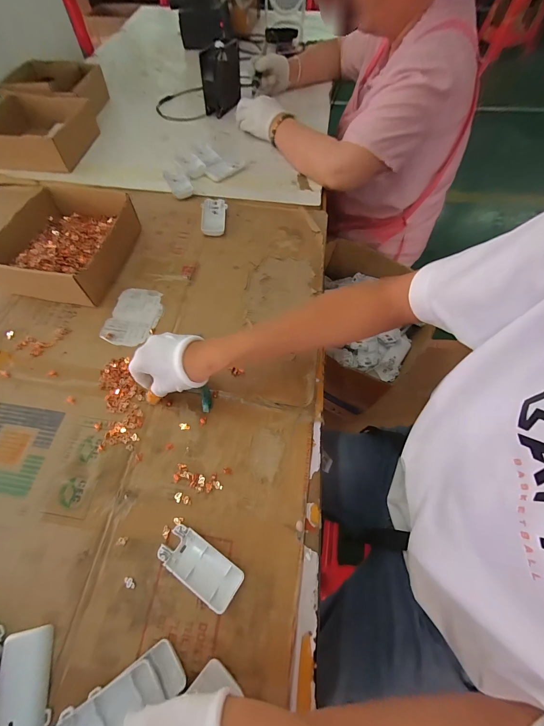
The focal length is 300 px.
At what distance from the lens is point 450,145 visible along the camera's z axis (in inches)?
28.32

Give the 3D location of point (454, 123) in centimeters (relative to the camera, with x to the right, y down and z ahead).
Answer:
(37.7, -49.2, 68.9)

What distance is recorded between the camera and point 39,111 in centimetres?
73.0

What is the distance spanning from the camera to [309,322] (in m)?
0.379

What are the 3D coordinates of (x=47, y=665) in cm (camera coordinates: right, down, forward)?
(-22.6, 30.6, 27.2)

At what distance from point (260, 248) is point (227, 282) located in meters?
0.098

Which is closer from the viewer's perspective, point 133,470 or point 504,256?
point 504,256

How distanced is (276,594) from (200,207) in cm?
65.4

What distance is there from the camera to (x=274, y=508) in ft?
1.191

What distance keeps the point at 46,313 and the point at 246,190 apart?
460mm

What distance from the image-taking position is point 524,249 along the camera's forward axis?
10.18 inches

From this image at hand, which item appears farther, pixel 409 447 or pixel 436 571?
pixel 409 447

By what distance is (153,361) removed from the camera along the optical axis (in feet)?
1.208

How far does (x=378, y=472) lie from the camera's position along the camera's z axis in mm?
504

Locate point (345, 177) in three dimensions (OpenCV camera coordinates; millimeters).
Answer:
(147, -373, 654)

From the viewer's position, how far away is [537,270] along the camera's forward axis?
24.8 cm

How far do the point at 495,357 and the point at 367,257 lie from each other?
0.598m

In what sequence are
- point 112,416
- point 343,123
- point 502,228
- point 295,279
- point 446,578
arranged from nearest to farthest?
point 446,578 < point 112,416 < point 295,279 < point 343,123 < point 502,228

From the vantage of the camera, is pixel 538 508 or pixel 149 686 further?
pixel 149 686

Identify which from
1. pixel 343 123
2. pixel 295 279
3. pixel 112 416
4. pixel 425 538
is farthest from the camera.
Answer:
pixel 343 123

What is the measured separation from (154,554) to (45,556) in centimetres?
12.5

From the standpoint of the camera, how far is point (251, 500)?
1.201 ft

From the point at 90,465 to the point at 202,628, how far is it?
232mm
